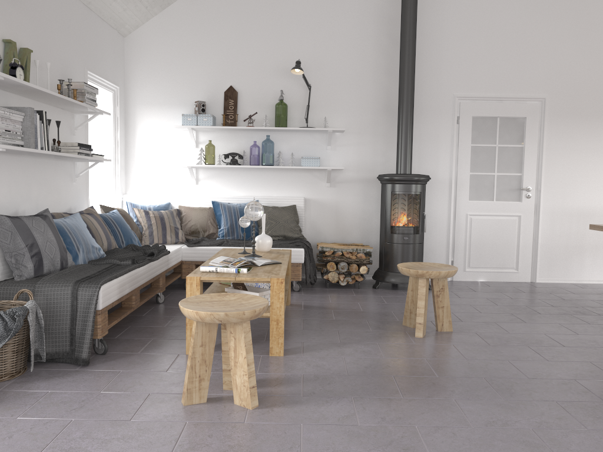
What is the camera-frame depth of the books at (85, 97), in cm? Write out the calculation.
Edge pixels: (70, 97), (96, 100)
Physical size across the view ~ 21.9 cm
Apparent size = sqrt((96 - 70)**2 + (100 - 97)**2) = 26 px
Focal length ~ 520 px
Distance = focal length * physical size / apparent size = 520 * 21.9 / 26 = 438.0 cm
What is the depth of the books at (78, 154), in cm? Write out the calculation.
Edge pixels: (61, 153), (92, 154)
Physical size across the view ~ 24.8 cm
Apparent size = sqrt((92 - 61)**2 + (154 - 153)**2) = 31 px
Distance = focal length * physical size / apparent size = 520 * 24.8 / 31 = 416.0 cm
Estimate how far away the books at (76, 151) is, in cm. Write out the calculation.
Edge pixels: (61, 148), (91, 152)
Physical size across the view ~ 25.0 cm
Apparent size = sqrt((91 - 61)**2 + (152 - 148)**2) = 30 px
Distance = focal length * physical size / apparent size = 520 * 25.0 / 30 = 433.3 cm
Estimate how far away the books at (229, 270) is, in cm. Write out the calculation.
Edge pixels: (199, 269), (249, 270)
Physical size across the view ~ 32.8 cm
Apparent size = sqrt((249 - 199)**2 + (270 - 269)**2) = 50 px
Distance = focal length * physical size / apparent size = 520 * 32.8 / 50 = 341.1 cm
